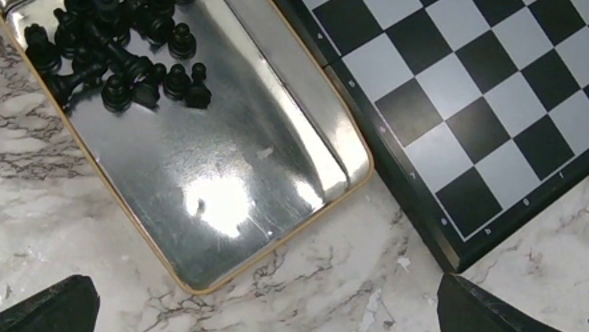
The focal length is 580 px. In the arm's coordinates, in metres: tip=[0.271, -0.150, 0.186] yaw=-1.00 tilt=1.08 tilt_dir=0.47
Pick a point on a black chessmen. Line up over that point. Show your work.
Black chessmen: at (123, 35)
Where the gripper would land: (215, 311)
Gap right in the image ≈ -0.056 m
Gap up in the image ≈ 0.149 m
Image right, in the arm's axes = (cos(yaw), sin(yaw)) = (cos(-1.00), sin(-1.00)) = (0.540, -0.841)
Image up, in the arm's axes = (-sin(yaw), cos(yaw)) = (0.841, 0.540)
Move = gap right * image right + gap up * image up = -0.056 * (0.540, -0.841) + 0.149 * (0.841, 0.540) = (0.095, 0.128) m
Goal = tip + move = (0.271, -0.150) + (0.095, 0.128) = (0.366, -0.022) m
Distance to move = sqrt(0.095^2 + 0.128^2) = 0.159 m
Lined up before moving (within 0.02 m)? 0.159 >= 0.02, so no
